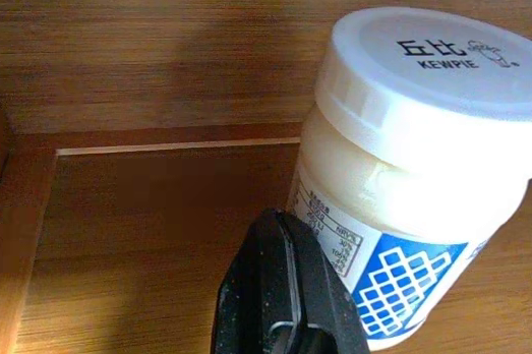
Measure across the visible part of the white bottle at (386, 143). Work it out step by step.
Actual span ≈ 5.4 cm
Opposite edges: (315, 91), (498, 227)
Apparent span = √((498 − 315)² + (227 − 91)²) = 228 px
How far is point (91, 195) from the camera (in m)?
0.20
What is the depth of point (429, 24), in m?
0.10
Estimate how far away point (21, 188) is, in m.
0.20
